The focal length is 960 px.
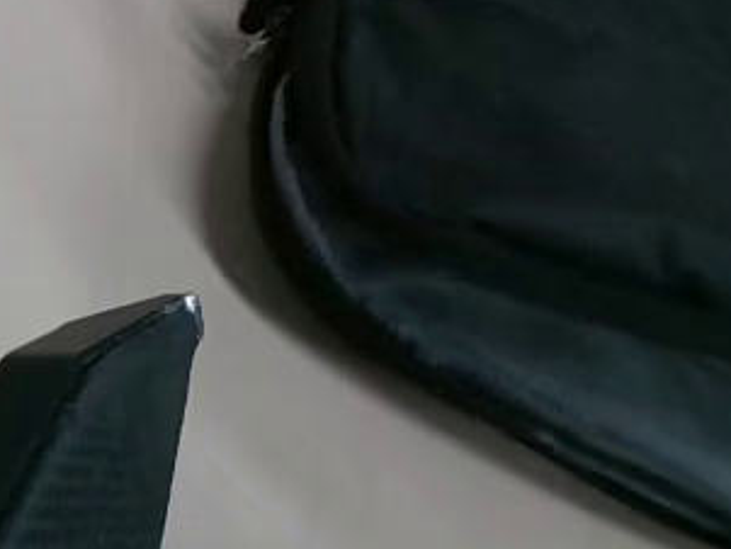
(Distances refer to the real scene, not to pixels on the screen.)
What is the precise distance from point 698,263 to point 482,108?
0.202 feet

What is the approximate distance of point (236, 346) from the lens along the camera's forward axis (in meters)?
0.187

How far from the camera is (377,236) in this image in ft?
0.662

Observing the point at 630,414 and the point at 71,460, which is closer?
the point at 71,460

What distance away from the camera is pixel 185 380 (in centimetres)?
9.8

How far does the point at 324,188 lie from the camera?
202mm

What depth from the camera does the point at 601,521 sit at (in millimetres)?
205

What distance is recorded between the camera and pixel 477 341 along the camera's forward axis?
0.203 metres

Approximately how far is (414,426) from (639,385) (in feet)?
0.191

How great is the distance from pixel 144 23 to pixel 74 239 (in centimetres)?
7.0

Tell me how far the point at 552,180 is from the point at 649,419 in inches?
2.33

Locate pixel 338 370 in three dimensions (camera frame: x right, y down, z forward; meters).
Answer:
(-0.005, 0.019, 0.195)

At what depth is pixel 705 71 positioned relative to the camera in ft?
0.891

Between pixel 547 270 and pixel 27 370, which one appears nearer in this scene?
pixel 27 370

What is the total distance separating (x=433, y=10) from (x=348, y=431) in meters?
0.105

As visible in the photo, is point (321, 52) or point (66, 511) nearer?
point (66, 511)

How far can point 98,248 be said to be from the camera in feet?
0.602

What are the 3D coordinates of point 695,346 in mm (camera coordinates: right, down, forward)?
(79, 17, 224)

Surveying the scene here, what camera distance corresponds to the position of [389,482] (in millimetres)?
185

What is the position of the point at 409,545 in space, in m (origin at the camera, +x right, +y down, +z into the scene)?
(0.008, 0.050, 0.178)

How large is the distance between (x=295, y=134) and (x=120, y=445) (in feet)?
0.448
